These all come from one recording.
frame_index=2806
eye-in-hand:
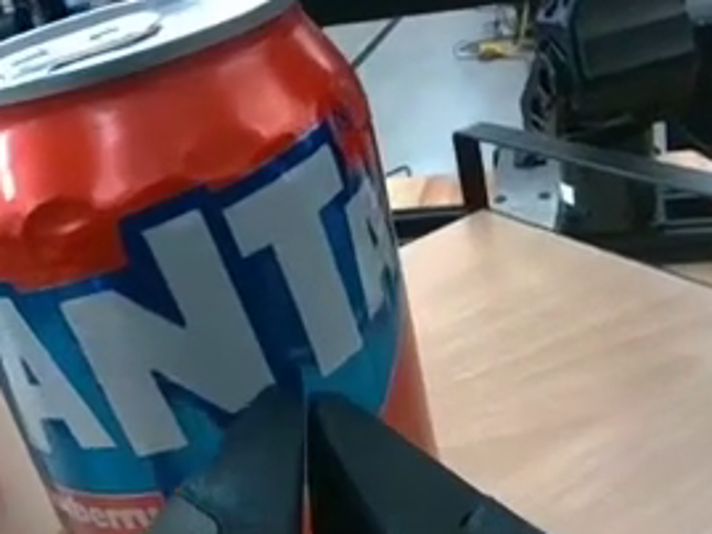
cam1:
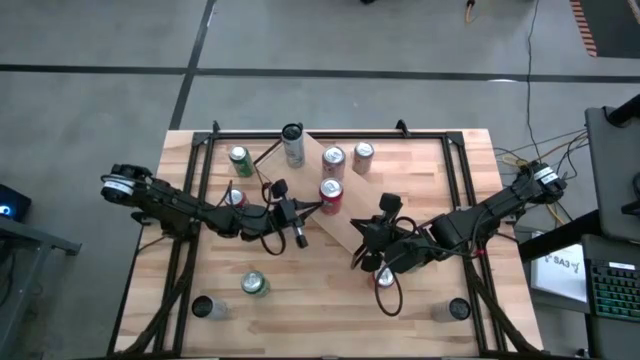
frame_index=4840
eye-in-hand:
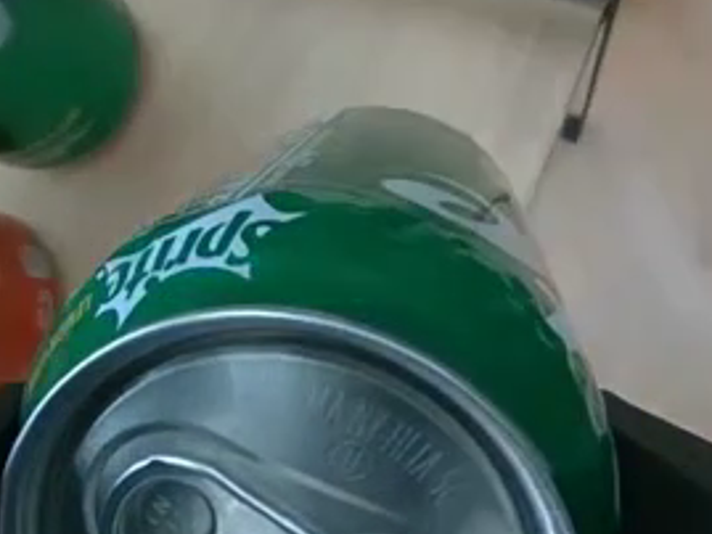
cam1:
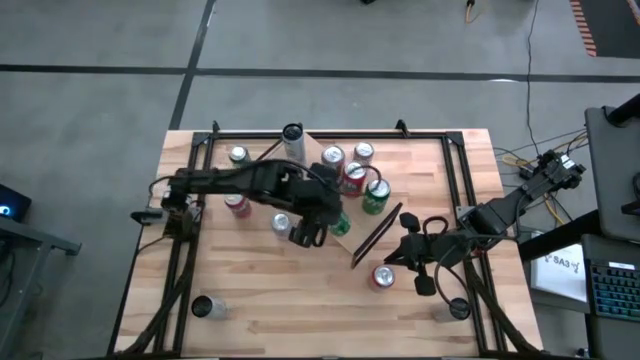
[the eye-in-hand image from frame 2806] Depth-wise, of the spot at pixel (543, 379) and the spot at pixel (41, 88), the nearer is the spot at pixel (41, 88).
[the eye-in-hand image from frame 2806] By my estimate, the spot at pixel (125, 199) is 9.4 centimetres from the camera.
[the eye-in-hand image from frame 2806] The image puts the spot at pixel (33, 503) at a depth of 19.6 centimetres.
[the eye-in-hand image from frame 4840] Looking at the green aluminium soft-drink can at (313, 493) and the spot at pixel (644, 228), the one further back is the spot at pixel (644, 228).
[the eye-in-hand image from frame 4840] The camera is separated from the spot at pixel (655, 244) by 36.9 centimetres.
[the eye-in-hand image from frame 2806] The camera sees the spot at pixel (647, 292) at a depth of 26.3 centimetres.
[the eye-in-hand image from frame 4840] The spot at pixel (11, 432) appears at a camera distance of 8.5 centimetres.
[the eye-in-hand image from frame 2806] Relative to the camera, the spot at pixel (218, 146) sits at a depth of 9.7 centimetres.
